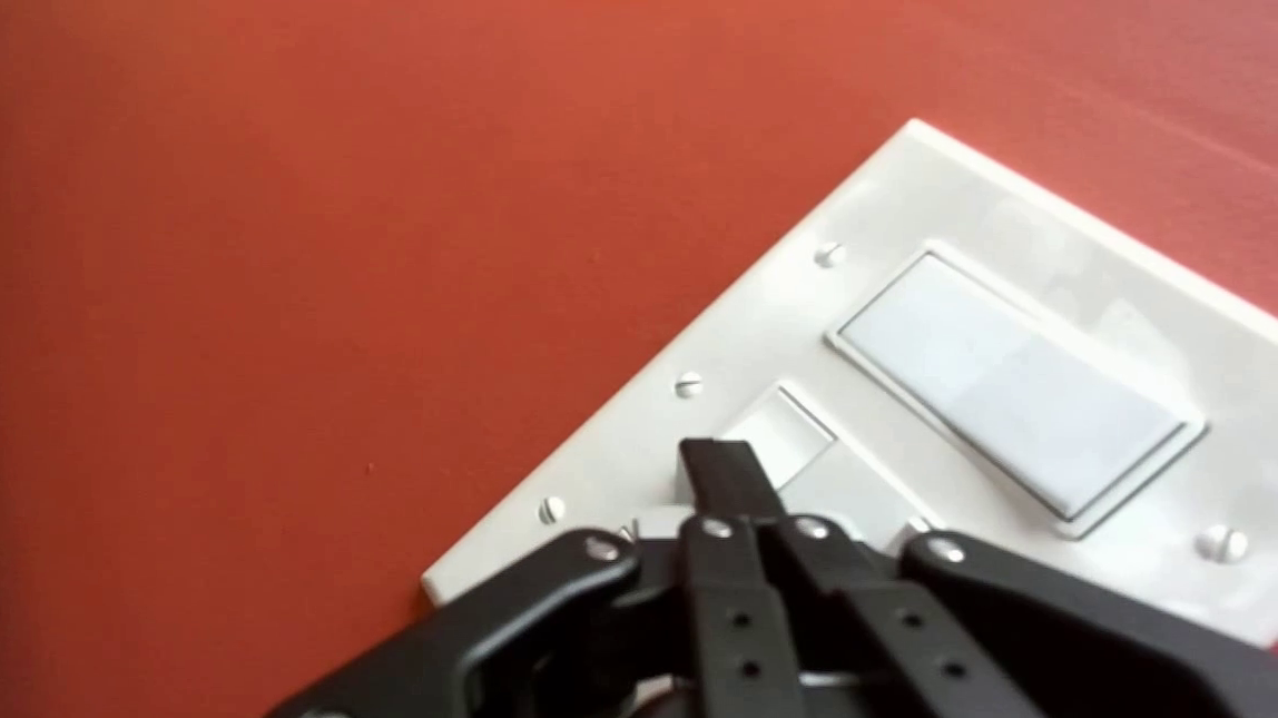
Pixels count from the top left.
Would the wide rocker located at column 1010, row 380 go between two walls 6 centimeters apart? Yes
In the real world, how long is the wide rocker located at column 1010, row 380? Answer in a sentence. From one end to the other, the wide rocker located at column 1010, row 380 is roughly 6.4 centimeters.
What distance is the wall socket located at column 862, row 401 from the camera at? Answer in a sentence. From the lens, the wall socket located at column 862, row 401 is about 17.5 centimeters away.
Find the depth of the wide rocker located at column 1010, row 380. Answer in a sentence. Along the camera's viewing axis, the wide rocker located at column 1010, row 380 is 16.3 centimeters out.
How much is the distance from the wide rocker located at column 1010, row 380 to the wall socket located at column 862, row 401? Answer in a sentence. The Euclidean distance from the wide rocker located at column 1010, row 380 to the wall socket located at column 862, row 401 measures 2.8 centimeters.
